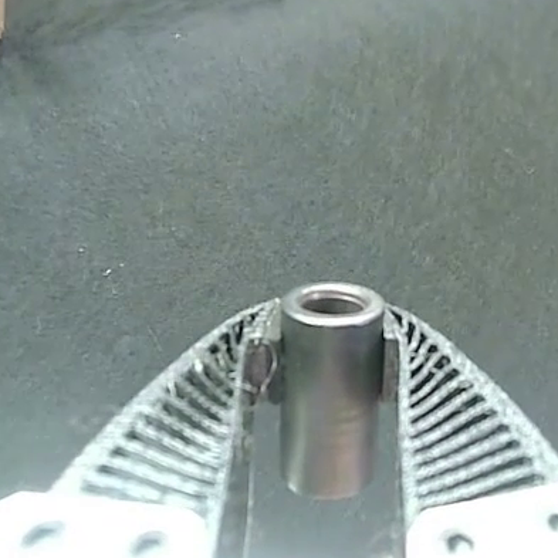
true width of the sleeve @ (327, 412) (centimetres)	1.9
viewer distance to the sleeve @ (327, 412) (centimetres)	12.4
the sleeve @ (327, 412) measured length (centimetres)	4.3
